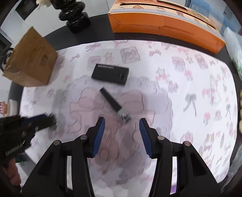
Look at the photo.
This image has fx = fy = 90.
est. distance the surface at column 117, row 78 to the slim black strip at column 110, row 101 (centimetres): 4.2
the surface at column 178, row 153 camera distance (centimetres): 6.3
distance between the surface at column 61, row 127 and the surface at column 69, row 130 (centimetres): 2.5
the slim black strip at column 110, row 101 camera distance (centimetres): 15.9
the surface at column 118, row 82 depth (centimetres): 16.2
